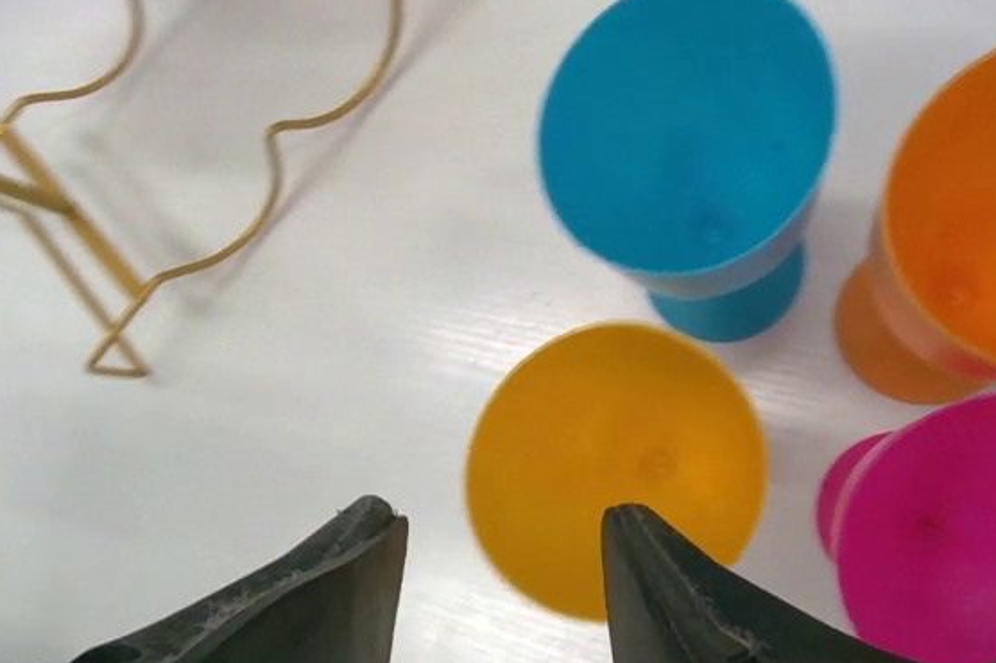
[request] Keeping the blue cup where it is, which way must the gold rack seen at column 25, row 198 be moved to reach it, right or left? Format: JSON
[reply] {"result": "right"}
[request] Tell me: is the gold rack seen at column 25, row 198 closer to or farther from the camera than the blue cup? Format: JSON
[reply] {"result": "farther"}
